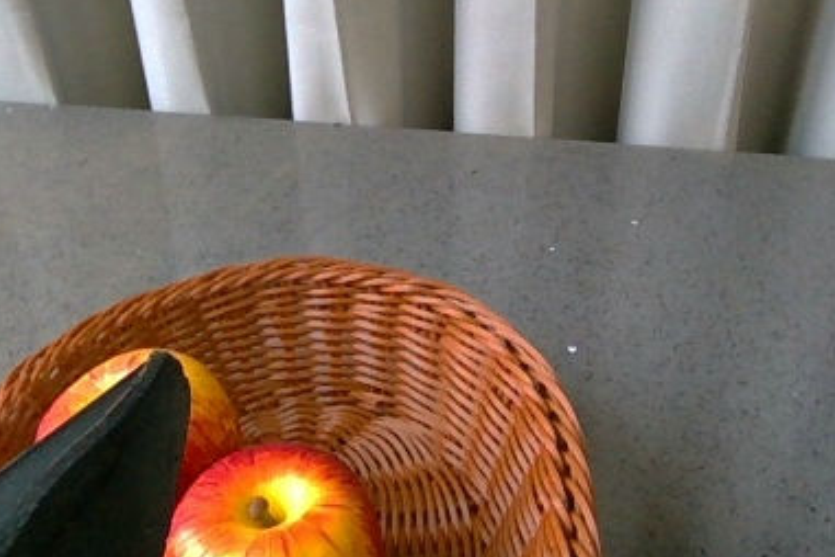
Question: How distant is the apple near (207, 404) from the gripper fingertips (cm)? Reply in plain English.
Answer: Straight-line range from the fingertips to the apple near (207, 404): 25.3 cm.

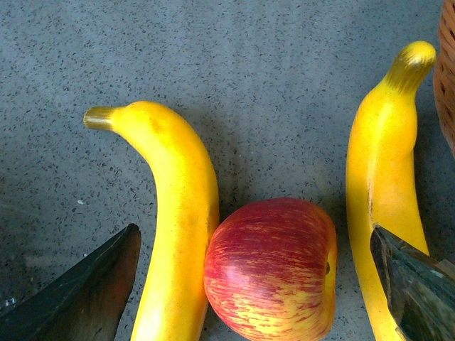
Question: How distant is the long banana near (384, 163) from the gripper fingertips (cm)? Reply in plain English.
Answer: Straight-line range from the fingertips to the long banana near (384, 163): 10.8 cm.

